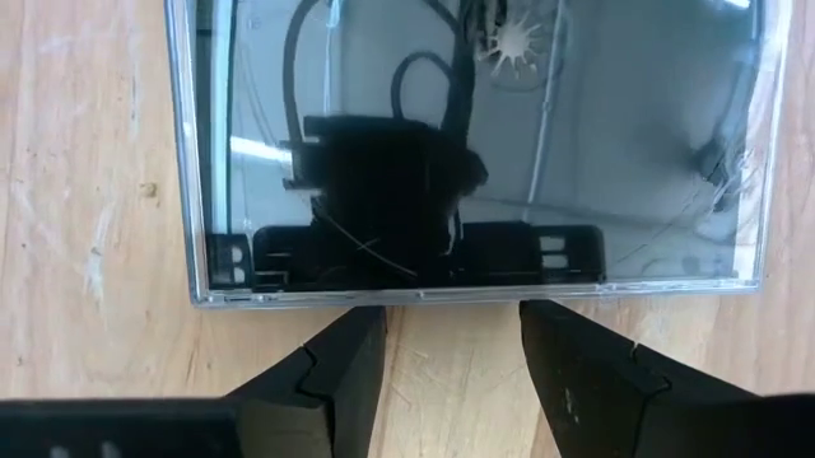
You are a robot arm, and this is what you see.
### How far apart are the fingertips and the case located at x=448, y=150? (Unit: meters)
Around 0.042 meters.

